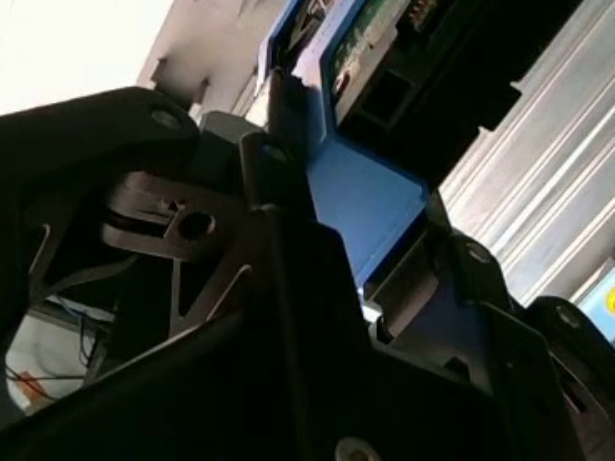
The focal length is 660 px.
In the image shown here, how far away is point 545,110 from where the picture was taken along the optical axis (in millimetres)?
494

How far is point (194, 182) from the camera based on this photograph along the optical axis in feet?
0.352

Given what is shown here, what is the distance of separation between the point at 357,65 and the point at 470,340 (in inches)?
2.35

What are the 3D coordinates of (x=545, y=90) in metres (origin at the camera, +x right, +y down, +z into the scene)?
(0.176, -0.104, 0.485)

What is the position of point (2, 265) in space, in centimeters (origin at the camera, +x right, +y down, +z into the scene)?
(-3.4, 0.4, 7.2)

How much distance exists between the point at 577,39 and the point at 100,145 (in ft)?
1.470

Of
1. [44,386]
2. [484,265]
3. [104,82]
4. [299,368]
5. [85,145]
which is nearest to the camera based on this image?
[299,368]

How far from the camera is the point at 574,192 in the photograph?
0.534 meters

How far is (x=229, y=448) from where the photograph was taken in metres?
0.068

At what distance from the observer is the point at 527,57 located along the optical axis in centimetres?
11.3

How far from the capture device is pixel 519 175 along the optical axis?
1.721ft

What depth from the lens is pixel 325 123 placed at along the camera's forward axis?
126 millimetres

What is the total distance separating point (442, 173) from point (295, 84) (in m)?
0.045

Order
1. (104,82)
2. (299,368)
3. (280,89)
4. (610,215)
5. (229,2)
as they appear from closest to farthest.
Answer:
(299,368)
(280,89)
(229,2)
(104,82)
(610,215)

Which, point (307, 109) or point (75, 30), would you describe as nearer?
point (307, 109)

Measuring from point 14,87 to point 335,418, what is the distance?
472 mm

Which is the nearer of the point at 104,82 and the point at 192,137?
the point at 192,137

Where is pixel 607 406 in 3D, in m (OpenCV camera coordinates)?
(0.047, 0.028, 0.106)

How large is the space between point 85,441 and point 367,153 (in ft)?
0.254

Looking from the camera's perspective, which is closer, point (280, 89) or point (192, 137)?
point (192, 137)

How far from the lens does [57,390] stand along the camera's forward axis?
5.103 feet

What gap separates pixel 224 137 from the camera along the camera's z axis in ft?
0.392
